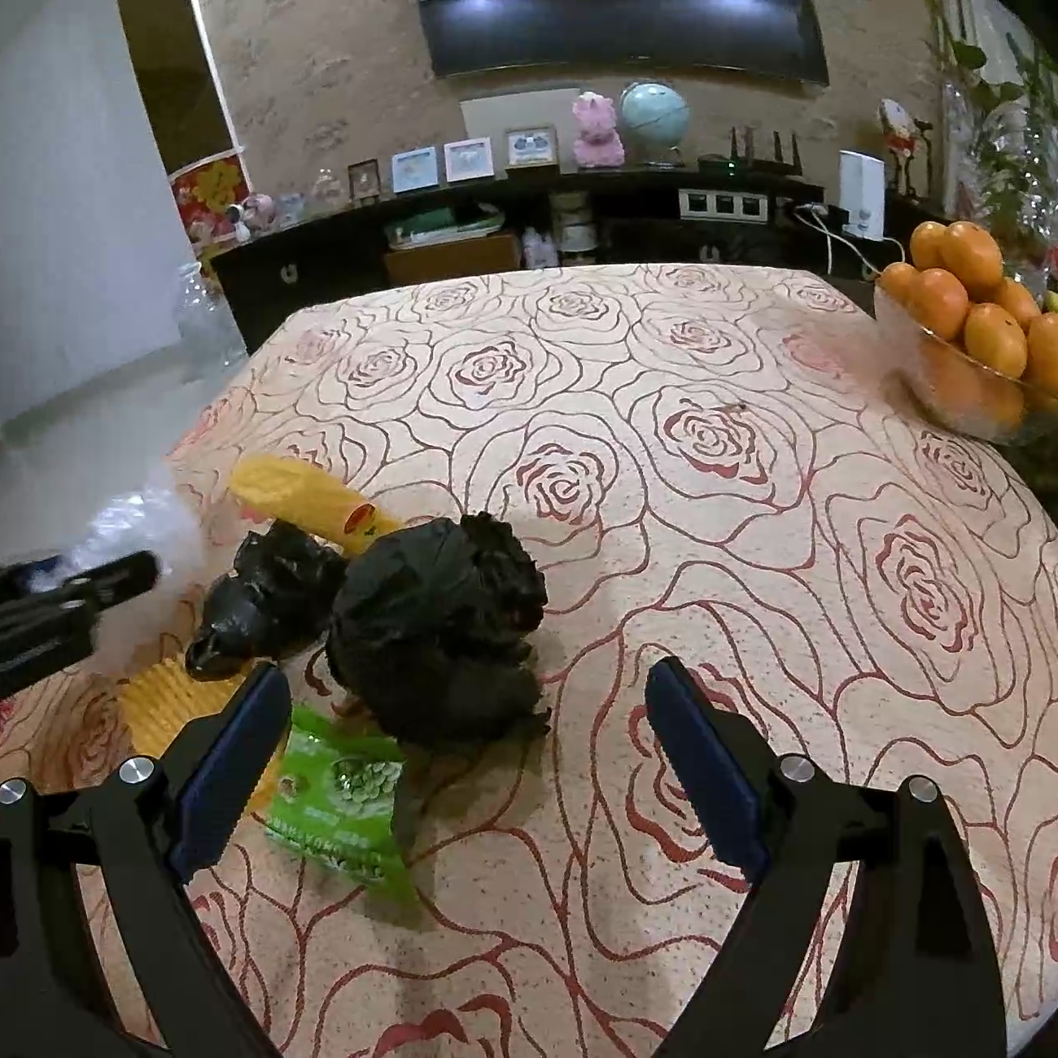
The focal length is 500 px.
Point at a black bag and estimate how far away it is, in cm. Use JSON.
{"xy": [433, 611], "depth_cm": 14.2}
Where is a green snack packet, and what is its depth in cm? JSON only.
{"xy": [334, 806], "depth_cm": 13.6}
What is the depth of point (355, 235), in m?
1.136
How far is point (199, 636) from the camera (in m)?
0.168
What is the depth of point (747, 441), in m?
0.246
